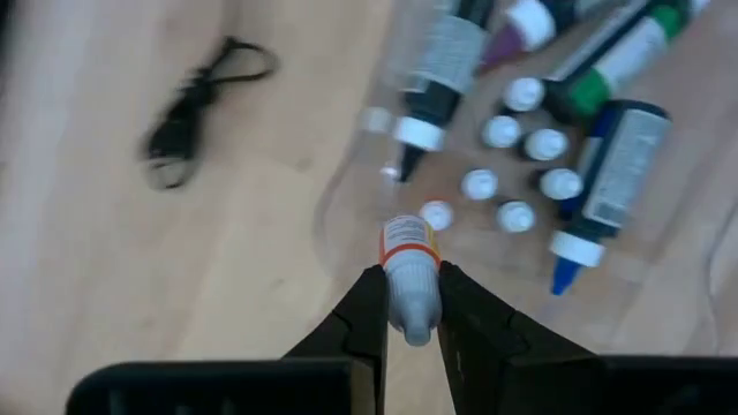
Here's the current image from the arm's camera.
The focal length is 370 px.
Which one is more in the foreground, the spot at (x=193, y=187) or the small food coloring bottle near (x=408, y=271)?
The small food coloring bottle near (x=408, y=271) is closest.
the depth at the spot at (x=34, y=280)?
Roughly 298mm.
Please estimate how far the small food coloring bottle near (x=408, y=271) lies from the spot at (x=82, y=37).
Around 316mm, point to point.
How far apart are the spot at (x=193, y=187) and the spot at (x=29, y=259) in real space, point to point?
Roughly 156mm.
How far into the scene is the spot at (x=280, y=204), counting from the camera?
Maybe 268mm.
